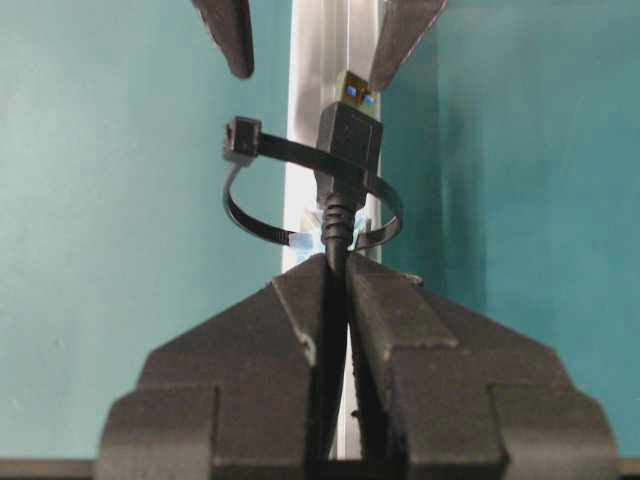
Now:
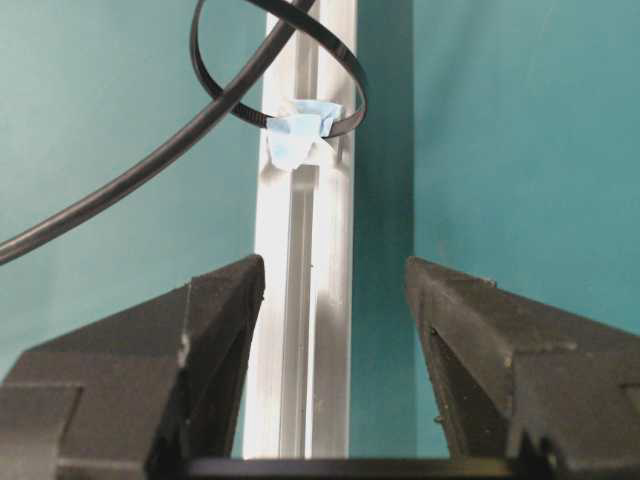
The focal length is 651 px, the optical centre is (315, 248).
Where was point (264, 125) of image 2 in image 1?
[286, 242]
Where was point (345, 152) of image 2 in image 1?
hidden
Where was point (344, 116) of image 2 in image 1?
[370, 228]
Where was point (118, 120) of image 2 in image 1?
[135, 227]
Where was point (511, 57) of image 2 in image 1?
[542, 145]
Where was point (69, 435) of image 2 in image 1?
on the gripper
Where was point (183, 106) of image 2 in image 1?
[201, 210]
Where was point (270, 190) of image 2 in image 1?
hidden
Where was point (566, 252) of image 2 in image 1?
[615, 355]
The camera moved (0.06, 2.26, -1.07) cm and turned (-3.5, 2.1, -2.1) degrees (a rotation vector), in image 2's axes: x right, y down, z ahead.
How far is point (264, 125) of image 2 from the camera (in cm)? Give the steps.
In image 1: (286, 242)
Lens distortion: small
Without the rotation = (286, 242) rotated by (3.5, -2.1, 2.1) degrees = (263, 201)
Shift in y = 201 - 125 = 76 px
Pixels from centre = 201 - 248 = -47 px
Depth = (focal length * move down - pixels from centre * move ahead) / shift = (651 * 2.26 - (-47) * (-1.07)) / 76 = (1471.26 - 50.29) / 76 = 1420.97 / 76 = 18.7 cm
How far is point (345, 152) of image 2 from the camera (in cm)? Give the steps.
In image 1: hidden, so can't triangulate
Depth ~ 19.4 cm
